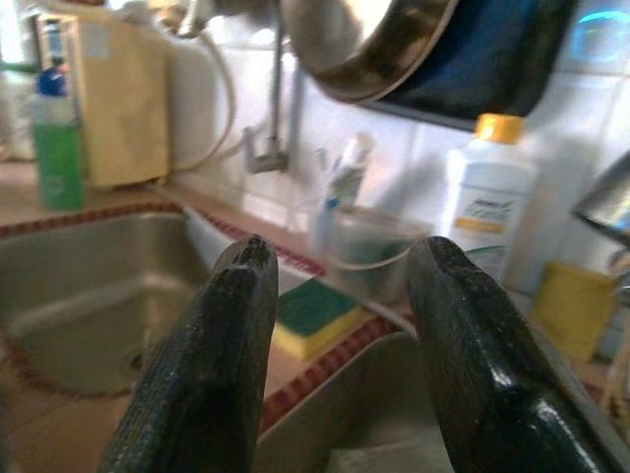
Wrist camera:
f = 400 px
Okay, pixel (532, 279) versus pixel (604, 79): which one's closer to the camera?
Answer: Pixel (604, 79) is closer to the camera.
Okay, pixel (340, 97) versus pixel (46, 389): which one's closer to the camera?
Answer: Pixel (46, 389) is closer to the camera.
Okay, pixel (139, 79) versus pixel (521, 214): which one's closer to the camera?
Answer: Pixel (521, 214) is closer to the camera.
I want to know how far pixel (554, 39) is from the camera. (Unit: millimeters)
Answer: I'd say 367 mm.
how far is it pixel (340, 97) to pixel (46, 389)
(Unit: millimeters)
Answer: roughly 426 mm
